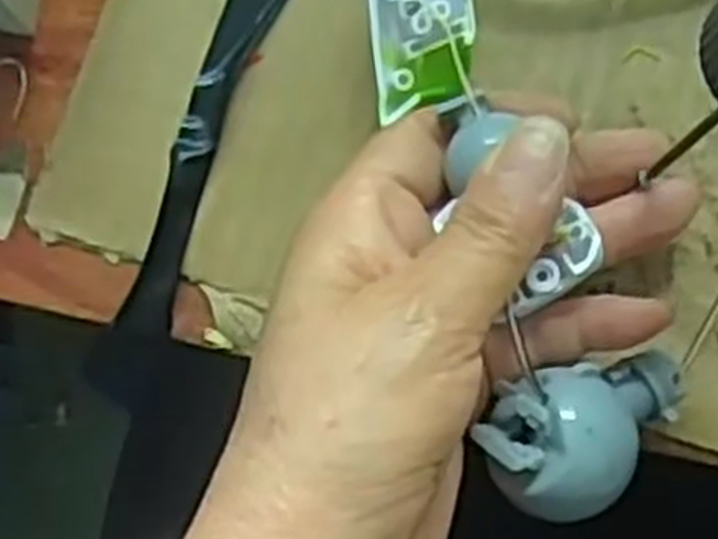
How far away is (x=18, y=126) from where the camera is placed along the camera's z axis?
12.65 inches

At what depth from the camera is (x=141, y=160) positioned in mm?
315

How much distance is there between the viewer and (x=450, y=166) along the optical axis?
0.286 m

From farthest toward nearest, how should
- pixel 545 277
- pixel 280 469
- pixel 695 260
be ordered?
pixel 695 260 > pixel 545 277 > pixel 280 469

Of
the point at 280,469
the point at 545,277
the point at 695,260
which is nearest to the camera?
the point at 280,469

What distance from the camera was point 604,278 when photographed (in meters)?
0.314

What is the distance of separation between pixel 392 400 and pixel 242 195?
98mm

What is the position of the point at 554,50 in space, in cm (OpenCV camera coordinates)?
(5.2, -5.8, 32.2)

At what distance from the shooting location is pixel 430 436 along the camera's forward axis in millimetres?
242

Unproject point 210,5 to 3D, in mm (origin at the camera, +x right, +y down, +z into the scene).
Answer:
(-38, -68, 317)

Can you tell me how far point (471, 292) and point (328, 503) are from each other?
0.053 m

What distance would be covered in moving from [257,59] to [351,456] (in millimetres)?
124

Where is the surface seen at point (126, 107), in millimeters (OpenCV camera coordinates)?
(-59, -42, 317)

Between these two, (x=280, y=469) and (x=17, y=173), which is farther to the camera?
(x=17, y=173)

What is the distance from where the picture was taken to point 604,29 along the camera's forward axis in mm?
322

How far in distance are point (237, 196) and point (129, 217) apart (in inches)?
1.09

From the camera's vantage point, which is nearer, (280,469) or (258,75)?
(280,469)

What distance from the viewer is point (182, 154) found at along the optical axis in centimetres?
31.5

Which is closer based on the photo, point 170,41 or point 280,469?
point 280,469

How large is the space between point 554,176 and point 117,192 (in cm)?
11.6

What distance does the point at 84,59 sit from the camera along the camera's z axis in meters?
0.322

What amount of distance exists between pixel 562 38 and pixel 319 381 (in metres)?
0.132

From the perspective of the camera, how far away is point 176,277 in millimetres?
315
